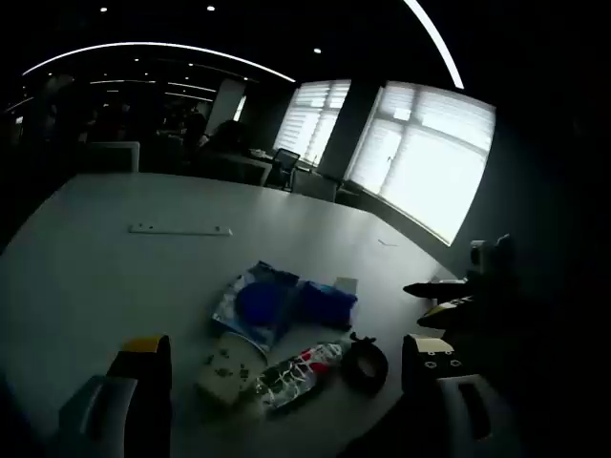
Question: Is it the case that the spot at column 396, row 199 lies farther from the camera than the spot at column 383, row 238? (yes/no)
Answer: Yes

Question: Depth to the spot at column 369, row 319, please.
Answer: 43.4 centimeters

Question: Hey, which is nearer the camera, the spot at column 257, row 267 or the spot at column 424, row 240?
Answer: The spot at column 257, row 267

